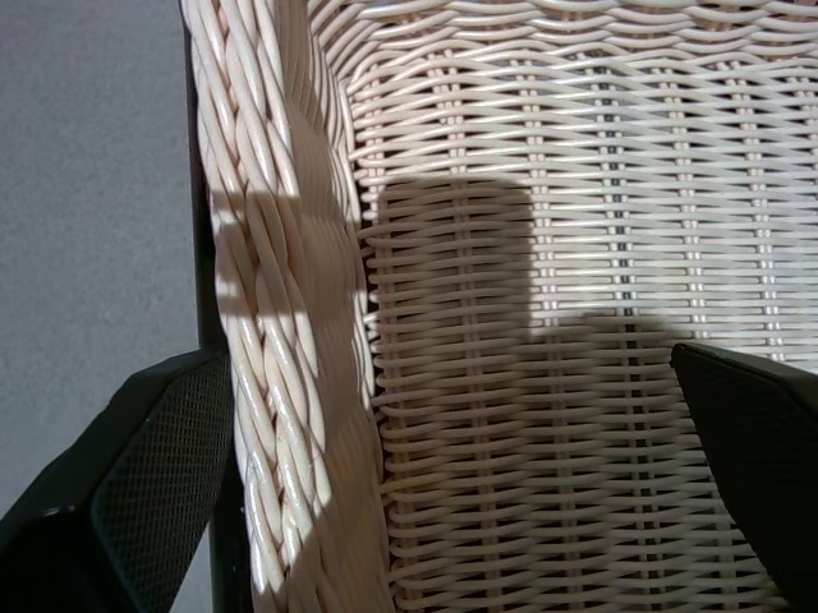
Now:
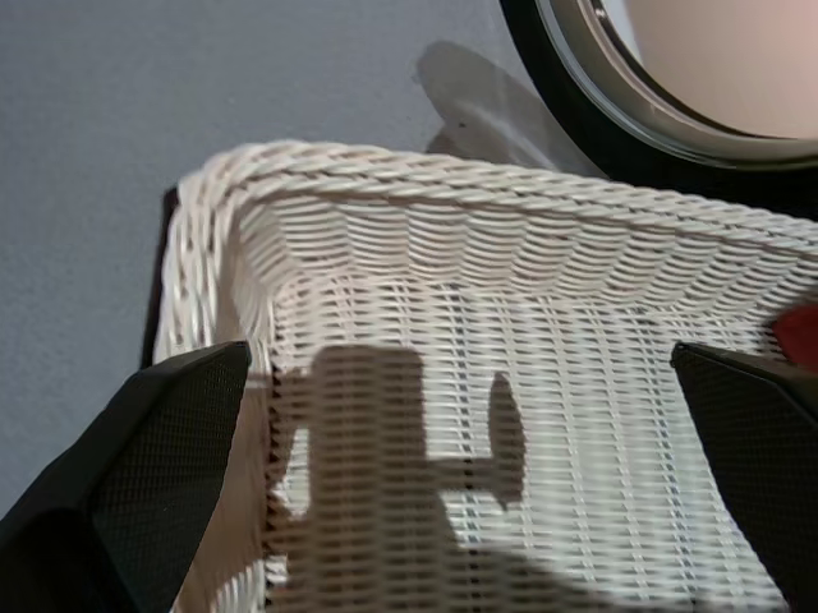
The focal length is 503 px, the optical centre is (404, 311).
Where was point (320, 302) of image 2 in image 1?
[410, 90]
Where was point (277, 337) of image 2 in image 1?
[359, 145]
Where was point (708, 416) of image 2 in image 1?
on the gripper
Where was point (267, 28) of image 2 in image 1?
out of view
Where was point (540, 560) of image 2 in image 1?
hidden
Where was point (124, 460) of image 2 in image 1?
on the gripper
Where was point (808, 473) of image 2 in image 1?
on the gripper
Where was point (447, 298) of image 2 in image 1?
[591, 73]
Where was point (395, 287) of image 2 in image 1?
[514, 62]
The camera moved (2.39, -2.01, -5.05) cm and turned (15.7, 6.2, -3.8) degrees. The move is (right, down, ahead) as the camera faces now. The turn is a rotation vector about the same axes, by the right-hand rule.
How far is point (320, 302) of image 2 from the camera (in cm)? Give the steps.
Match in image 1: (410, 90)
Lens distortion: small
With the camera's turn undone = (410, 90) rotated by (-15.7, -6.2, 3.8) degrees = (366, 239)
Shift in y = 239 - 302 = -63 px
Pixels from centre = 239 - 311 = -72 px
Depth = (focal length · move down - pixels from centre · move ahead) / shift = (503 · (-2.01) - (-72) · (-5.05)) / (-63) = (-1011.03 - 363.6) / (-63) = -1374.63 / (-63) = 21.8 cm
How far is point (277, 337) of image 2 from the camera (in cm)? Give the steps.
Match in image 1: (359, 145)
Lens distortion: small
With the camera's turn undone = (359, 145) rotated by (-15.7, -6.2, 3.8) degrees = (313, 283)
Shift in y = 283 - 337 = -54 px
Pixels from centre = 283 - 311 = -28 px
Depth = (focal length · move down - pixels from centre · move ahead) / shift = (503 · (-2.01) - (-28) · (-5.05)) / (-54) = (-1011.03 - 141.4) / (-54) = -1152.43 / (-54) = 21.3 cm
